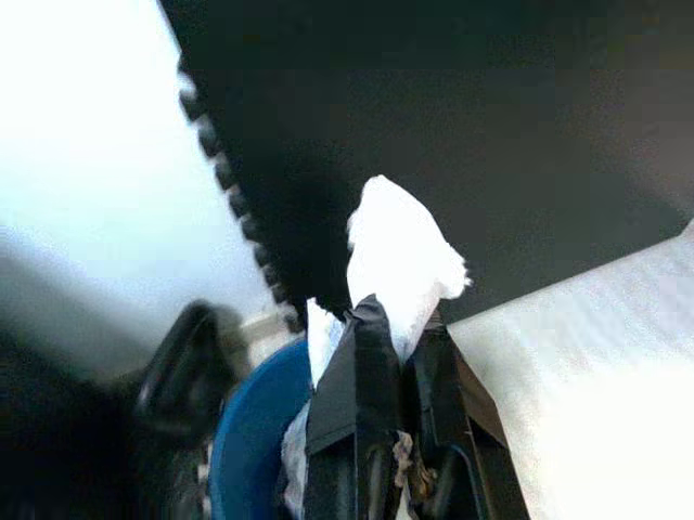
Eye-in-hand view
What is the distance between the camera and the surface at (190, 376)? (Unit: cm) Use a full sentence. Seen from the camera, the surface at (190, 376) lies at a depth of 67.2 centimetres.
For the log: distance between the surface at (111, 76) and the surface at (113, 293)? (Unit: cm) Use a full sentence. The Euclidean distance from the surface at (111, 76) to the surface at (113, 293) measures 35.6 centimetres.
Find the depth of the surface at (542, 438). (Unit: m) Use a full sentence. Looking through the camera, the surface at (542, 438) is about 0.699 metres away.
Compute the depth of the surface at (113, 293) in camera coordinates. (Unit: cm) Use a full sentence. The camera is separated from the surface at (113, 293) by 67.8 centimetres.
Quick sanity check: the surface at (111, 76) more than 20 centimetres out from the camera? Yes.
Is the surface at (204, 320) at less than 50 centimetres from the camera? No.
